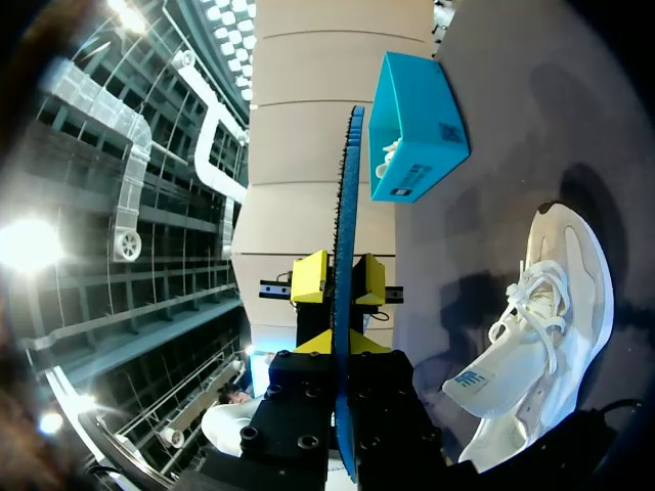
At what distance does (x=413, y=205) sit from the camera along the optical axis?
0.67 metres

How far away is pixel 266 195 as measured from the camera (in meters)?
1.88

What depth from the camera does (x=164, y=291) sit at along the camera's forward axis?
416.7cm

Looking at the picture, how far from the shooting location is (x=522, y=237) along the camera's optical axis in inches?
8.50

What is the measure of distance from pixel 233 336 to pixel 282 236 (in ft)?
24.73

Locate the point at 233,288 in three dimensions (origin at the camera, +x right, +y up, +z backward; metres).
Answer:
(-4.135, -1.434, -7.434)

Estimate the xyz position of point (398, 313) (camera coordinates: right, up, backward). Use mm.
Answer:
(231, -252, -829)

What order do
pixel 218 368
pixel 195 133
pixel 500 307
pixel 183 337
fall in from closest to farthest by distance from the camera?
pixel 500 307
pixel 195 133
pixel 183 337
pixel 218 368

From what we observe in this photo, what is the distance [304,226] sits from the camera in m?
1.74

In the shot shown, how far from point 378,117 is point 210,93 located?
588.5 centimetres

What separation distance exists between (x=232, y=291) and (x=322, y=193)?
23.189 ft

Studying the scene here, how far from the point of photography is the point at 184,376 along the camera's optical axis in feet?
13.96

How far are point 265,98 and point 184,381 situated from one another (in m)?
7.05

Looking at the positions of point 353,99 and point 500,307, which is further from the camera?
point 353,99

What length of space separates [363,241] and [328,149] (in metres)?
0.94

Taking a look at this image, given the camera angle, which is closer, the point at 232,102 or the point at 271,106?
the point at 271,106

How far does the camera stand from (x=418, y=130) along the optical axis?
0.32 meters

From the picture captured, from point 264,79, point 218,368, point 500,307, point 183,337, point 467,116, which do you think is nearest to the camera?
point 500,307

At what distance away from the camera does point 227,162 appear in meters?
5.78

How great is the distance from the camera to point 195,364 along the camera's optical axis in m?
4.91

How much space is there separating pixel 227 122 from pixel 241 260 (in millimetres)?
5663

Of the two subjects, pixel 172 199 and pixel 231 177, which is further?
pixel 231 177

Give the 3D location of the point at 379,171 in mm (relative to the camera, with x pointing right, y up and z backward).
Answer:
(112, 241, -609)
